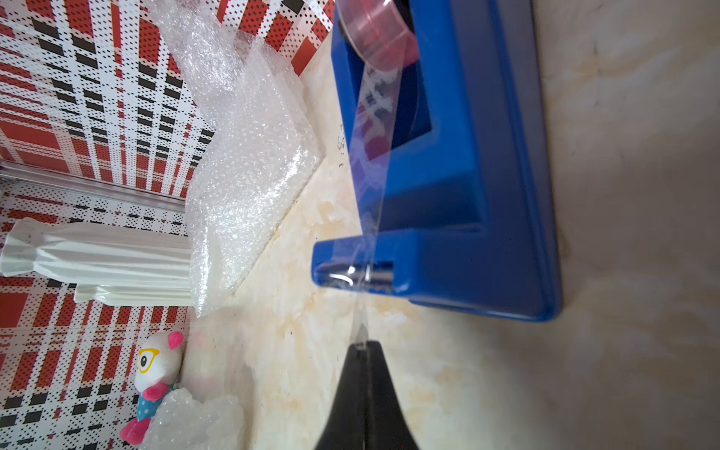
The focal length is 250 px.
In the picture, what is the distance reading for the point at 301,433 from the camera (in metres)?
0.191

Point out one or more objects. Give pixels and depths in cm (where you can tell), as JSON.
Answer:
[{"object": "blue tape dispenser", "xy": [467, 175], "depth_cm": 6.7}, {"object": "clear tape", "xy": [374, 155]}]

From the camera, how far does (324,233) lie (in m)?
0.221

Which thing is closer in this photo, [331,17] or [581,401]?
[581,401]

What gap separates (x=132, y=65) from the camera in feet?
1.258

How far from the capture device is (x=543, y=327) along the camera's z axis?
0.089m

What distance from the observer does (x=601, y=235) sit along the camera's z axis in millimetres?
81

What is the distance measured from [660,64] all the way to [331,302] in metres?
0.193

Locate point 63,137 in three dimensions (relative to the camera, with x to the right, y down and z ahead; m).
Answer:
(-0.609, -0.158, 0.511)

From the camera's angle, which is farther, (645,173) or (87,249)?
(87,249)

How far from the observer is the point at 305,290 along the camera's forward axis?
0.226 meters

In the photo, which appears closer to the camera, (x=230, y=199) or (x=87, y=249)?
(x=230, y=199)

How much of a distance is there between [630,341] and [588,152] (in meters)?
0.057

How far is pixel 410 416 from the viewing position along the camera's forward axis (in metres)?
0.123

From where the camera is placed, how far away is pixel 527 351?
92mm

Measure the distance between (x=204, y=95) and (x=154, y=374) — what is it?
1.823ft

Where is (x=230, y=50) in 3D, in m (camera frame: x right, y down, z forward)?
(-0.178, -0.214, 0.337)

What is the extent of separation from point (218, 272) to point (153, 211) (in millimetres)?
581
